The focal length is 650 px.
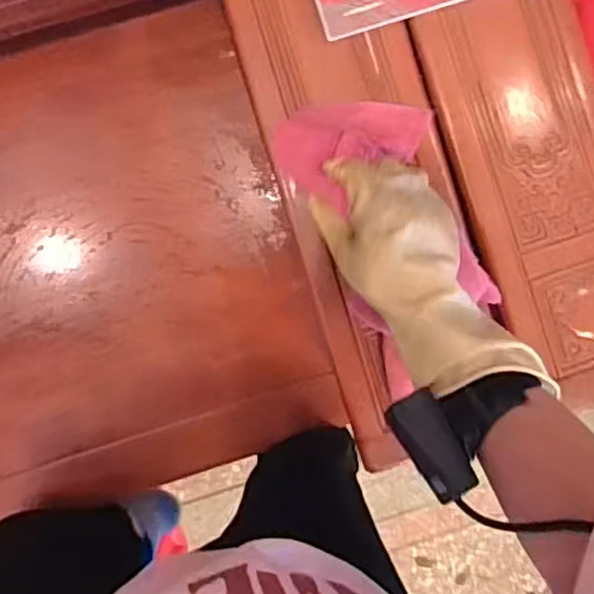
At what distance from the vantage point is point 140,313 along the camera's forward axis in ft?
2.849

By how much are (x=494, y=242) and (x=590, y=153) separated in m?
0.121

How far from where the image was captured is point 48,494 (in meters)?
0.933

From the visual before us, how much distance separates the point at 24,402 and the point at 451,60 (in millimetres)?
672

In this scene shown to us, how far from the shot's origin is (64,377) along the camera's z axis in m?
0.886

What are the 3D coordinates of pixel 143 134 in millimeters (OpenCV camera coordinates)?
(-194, -209, 821)

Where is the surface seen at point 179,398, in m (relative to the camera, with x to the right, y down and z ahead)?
(-0.147, 0.119, 0.897)

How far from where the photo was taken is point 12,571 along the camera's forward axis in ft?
3.461

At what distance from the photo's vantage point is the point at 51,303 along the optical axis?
2.843ft

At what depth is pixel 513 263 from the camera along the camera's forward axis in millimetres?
593

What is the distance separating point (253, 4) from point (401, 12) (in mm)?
133

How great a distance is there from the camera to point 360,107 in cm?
55.6

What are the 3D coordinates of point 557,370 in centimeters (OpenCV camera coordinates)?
(23.8, 6.3, 60.5)

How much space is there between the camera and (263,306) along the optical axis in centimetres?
86.3

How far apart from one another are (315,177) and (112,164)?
37.7 cm

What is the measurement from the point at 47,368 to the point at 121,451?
143mm

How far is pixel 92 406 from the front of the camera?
0.895m
